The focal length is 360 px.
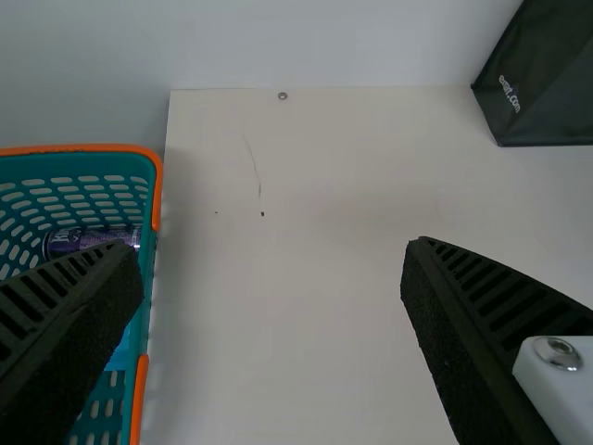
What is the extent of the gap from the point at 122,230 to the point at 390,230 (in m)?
0.385

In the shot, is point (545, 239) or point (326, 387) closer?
point (326, 387)

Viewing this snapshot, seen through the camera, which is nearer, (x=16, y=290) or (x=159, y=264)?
(x=16, y=290)

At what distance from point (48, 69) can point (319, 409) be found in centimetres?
55.3

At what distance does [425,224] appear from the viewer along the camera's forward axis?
18.19 inches

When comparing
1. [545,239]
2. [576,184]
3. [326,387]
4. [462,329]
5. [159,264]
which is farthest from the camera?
[576,184]

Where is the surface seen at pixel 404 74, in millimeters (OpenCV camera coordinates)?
(168, -221, 561)

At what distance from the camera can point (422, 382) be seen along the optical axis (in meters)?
0.373

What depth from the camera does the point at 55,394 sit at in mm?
73

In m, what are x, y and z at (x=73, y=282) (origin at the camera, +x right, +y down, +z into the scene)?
(-0.057, 0.017, 0.092)

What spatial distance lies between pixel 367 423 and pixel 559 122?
0.472 meters

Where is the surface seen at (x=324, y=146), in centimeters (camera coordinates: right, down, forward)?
(4.0, -9.9, 51.2)

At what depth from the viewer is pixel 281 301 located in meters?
0.404

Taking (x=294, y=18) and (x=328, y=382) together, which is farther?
(x=294, y=18)

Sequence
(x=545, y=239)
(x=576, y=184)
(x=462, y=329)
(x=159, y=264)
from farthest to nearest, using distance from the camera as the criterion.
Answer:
(x=576, y=184), (x=545, y=239), (x=159, y=264), (x=462, y=329)

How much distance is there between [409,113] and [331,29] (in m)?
0.171

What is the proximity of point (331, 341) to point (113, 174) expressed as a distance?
1.120 ft

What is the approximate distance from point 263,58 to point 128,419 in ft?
1.498

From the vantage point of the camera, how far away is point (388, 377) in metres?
0.373

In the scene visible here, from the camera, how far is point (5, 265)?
47.8cm

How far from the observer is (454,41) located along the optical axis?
0.517 metres

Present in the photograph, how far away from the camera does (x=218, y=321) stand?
390 millimetres

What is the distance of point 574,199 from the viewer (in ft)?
1.621
